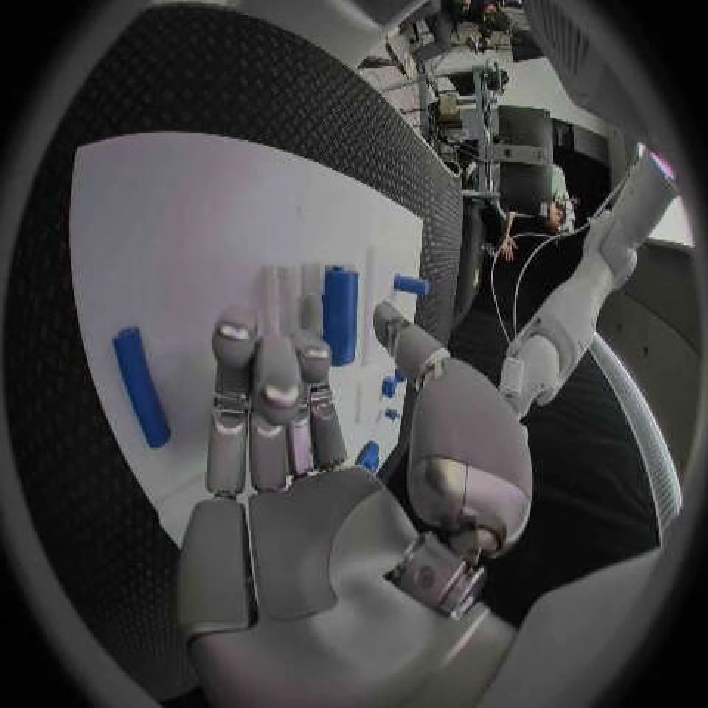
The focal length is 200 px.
The straight-line distance between the surface at (241, 224) and the surface at (406, 180) is 23.8 cm.
In this photo, of the surface at (348, 303) and the surface at (432, 272), the more distant one is the surface at (432, 272).
In the comparison between the surface at (257, 183) and the surface at (320, 142), the closer to the camera is the surface at (257, 183).
The distance from the camera to the surface at (210, 396) is 10.6 cm.
The distance from the surface at (348, 303) to the surface at (210, 396) is 10.8 cm.
The image puts the surface at (406, 180) at a depth of 23.2 cm.
